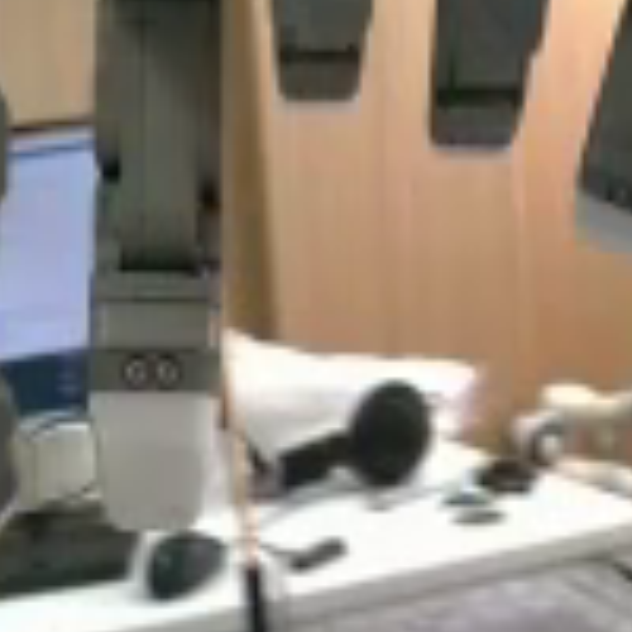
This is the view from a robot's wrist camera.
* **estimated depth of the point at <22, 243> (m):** 1.2
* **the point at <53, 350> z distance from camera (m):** 1.2
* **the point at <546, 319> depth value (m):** 2.6
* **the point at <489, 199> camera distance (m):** 2.6
